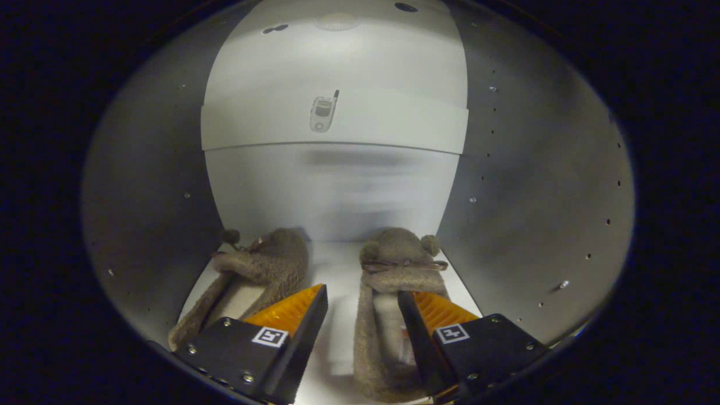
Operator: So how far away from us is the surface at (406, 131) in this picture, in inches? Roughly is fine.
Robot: Estimated at 8 inches.
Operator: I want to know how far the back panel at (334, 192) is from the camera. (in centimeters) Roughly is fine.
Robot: The camera is 23 centimeters from the back panel at (334, 192).
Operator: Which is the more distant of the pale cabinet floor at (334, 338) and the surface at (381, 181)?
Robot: The surface at (381, 181).
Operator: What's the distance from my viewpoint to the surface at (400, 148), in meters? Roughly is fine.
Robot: It's about 0.20 meters away.
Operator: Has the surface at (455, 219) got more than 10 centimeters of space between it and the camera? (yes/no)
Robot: yes
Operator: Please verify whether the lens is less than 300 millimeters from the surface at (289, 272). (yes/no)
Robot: yes
